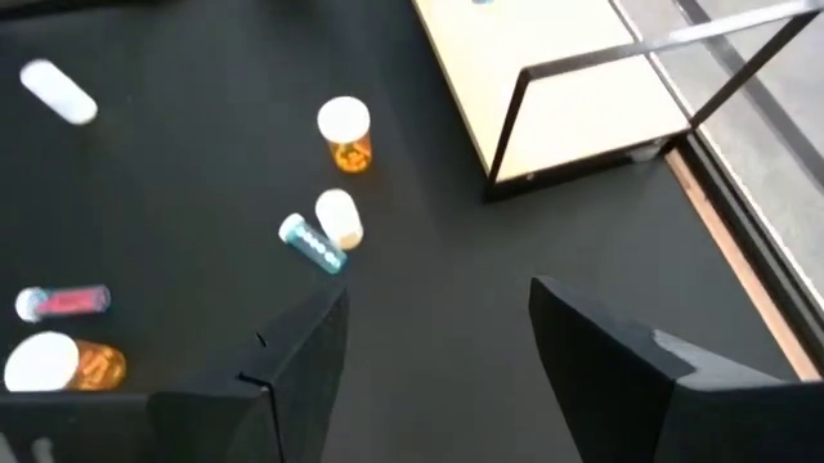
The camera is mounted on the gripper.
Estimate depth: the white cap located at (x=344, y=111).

About 37.3 centimetres

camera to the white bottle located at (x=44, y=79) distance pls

About 40.7 centimetres

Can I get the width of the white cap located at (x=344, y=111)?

About 4.6 centimetres

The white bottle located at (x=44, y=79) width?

About 3.5 centimetres

